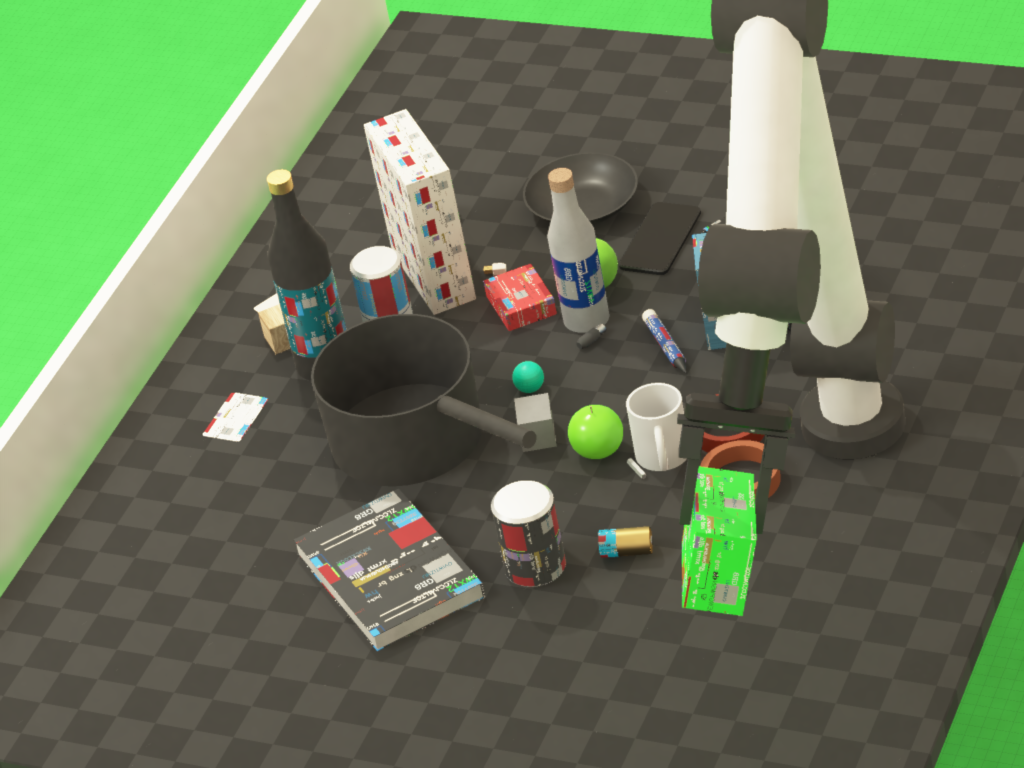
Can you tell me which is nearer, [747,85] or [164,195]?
[747,85]

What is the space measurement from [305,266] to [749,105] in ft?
2.933

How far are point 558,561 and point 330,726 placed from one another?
1.123ft

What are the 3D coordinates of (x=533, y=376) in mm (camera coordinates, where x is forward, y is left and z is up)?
(4435, -27, 9)

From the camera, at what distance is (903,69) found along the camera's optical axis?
487.3 cm

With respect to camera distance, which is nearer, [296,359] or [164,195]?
[296,359]

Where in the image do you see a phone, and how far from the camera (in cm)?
(660, 238), 465.1 cm

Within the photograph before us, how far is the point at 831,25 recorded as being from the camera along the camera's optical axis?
618.5 cm

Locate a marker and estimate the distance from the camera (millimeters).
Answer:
(664,340), 4472 millimeters

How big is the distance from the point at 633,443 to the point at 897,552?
37.5cm

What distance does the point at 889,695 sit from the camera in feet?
12.968

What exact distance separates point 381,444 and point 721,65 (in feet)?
3.070

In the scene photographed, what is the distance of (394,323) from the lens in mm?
4445

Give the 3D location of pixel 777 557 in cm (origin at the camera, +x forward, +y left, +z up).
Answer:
(415.5, -31.3, -20.4)

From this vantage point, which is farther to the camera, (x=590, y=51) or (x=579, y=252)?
(x=590, y=51)

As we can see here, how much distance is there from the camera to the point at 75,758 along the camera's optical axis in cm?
408.0

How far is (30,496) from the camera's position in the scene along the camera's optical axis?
4.413 m

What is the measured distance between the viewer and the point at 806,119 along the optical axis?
388.5 cm

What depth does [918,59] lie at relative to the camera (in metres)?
4.885
